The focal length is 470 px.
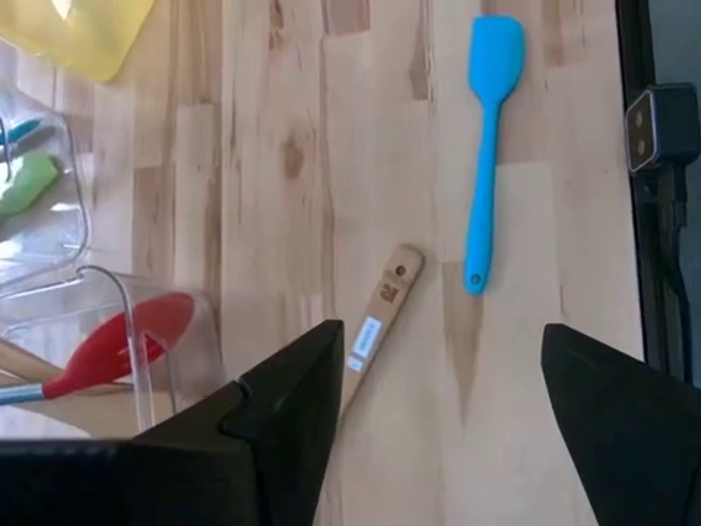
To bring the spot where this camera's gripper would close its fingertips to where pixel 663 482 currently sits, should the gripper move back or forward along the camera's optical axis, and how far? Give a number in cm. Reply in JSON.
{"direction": "back", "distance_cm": 4.8}

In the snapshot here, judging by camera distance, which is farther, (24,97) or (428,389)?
(24,97)

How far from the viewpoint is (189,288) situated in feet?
1.35

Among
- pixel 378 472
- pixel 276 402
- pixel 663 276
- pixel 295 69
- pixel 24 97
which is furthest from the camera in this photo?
pixel 24 97

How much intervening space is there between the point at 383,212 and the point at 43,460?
0.34 meters

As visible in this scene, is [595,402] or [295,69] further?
[295,69]

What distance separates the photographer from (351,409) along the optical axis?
14.18 inches

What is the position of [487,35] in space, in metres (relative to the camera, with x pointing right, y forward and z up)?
(0.103, 0.348, 0.172)

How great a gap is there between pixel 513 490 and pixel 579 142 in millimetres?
255

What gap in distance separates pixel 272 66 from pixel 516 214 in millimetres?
242

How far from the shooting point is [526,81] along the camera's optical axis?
34.9 cm

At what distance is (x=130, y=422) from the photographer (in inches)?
15.77

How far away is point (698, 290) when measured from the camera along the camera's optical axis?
1.01 meters

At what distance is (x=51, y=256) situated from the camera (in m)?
0.46

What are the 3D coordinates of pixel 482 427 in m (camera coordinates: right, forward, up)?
(0.095, 0.331, -0.118)

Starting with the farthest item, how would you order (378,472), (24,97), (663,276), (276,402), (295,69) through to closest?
(24,97), (295,69), (378,472), (663,276), (276,402)

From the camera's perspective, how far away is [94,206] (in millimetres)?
449

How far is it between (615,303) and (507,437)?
0.12 meters

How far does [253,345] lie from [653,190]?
31.8 centimetres

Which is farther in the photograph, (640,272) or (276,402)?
(640,272)

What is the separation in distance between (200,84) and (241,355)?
0.24m

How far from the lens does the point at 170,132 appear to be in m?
0.43

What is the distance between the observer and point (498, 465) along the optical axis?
1.066 feet

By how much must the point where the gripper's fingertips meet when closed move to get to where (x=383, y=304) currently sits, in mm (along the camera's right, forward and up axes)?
(4, 249, -11)

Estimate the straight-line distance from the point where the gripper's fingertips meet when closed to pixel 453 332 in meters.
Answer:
0.24

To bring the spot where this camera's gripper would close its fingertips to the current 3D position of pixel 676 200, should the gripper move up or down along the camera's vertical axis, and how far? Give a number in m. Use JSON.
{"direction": "up", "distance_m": 0.059}

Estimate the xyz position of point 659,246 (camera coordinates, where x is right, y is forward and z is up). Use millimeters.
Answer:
(216, 309, 12)
